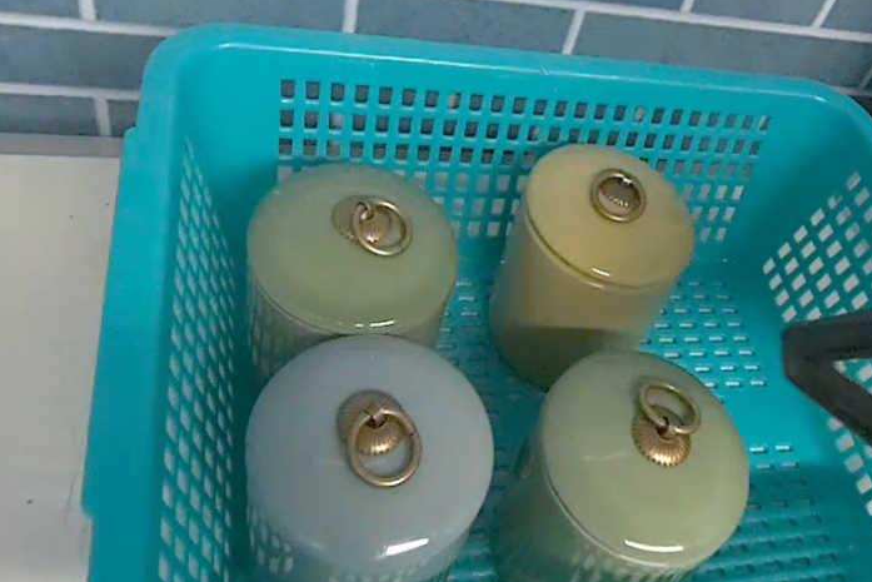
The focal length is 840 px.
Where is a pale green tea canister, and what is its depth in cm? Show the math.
Location: (624, 506)
Opposite edges: (520, 461), (724, 543)
Size in the image = sqrt((724 - 520)^2 + (543 - 461)^2) = 220 px
Real size ≈ 7.6 cm
Distance from the camera = focal length * real size / size in the image = 840 * 7.6 / 220 = 29.0 cm
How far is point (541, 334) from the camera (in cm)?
38.6
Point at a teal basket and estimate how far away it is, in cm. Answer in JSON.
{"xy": [842, 573], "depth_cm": 39.2}
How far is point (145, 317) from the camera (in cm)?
26.4
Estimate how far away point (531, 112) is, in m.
0.405
